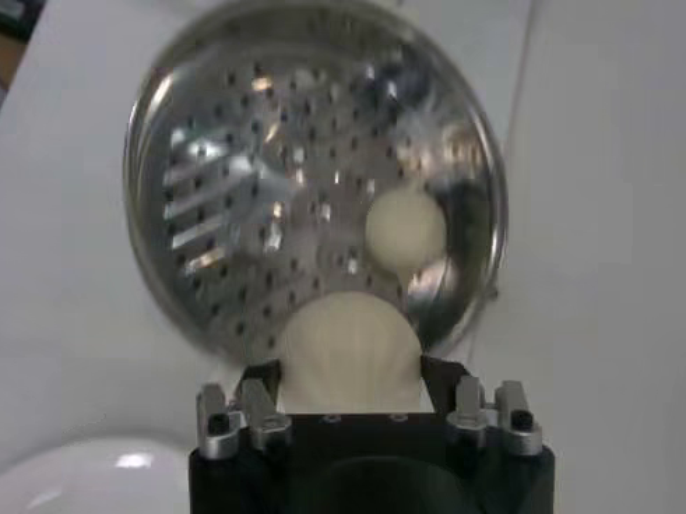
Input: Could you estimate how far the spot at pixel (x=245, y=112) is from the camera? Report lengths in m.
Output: 0.386 m
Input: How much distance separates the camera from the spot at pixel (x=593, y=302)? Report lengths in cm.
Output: 58.9 cm
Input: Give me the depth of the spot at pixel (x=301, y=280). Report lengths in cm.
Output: 38.9 cm
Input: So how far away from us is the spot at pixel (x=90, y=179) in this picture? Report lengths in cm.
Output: 46.8 cm
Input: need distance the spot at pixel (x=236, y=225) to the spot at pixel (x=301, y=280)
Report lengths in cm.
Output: 7.0 cm
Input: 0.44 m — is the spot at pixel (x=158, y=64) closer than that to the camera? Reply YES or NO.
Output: YES
